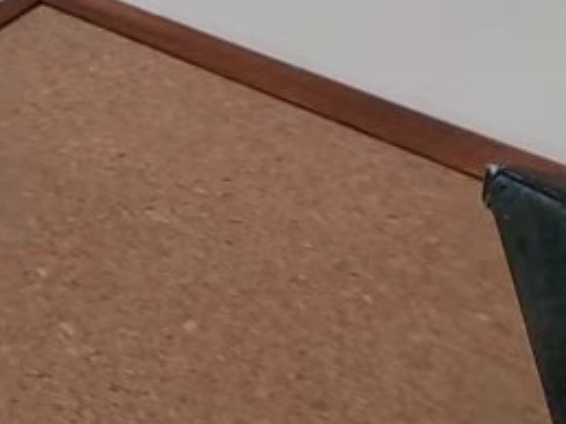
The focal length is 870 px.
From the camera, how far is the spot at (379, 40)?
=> 34.9 centimetres
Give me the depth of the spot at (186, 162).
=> 29.3 centimetres
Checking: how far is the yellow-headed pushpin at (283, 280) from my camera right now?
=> not in frame
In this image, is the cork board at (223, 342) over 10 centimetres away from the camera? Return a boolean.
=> true
